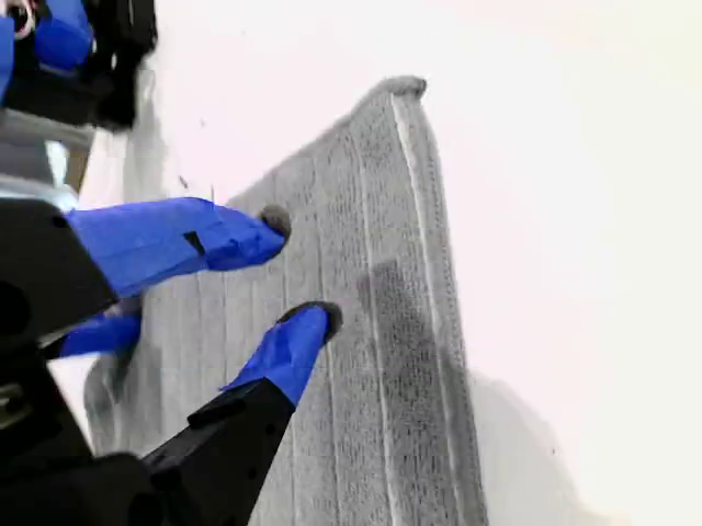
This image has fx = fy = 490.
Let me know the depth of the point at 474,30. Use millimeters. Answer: 127
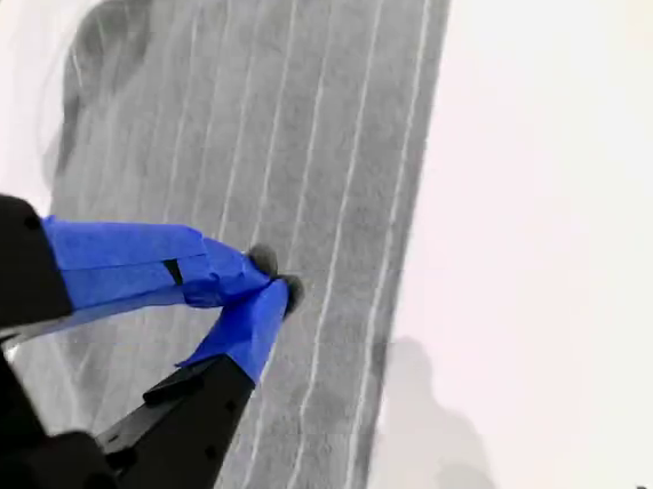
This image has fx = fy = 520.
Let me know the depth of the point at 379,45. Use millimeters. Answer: 208
